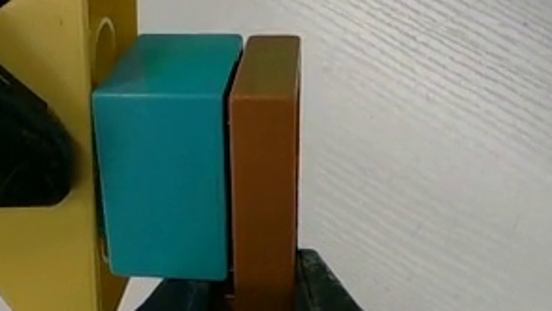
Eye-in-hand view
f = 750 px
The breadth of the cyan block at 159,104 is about 20mm.
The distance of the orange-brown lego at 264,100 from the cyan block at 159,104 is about 15mm.
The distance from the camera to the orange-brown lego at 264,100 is 107mm.
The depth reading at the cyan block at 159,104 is 108mm.
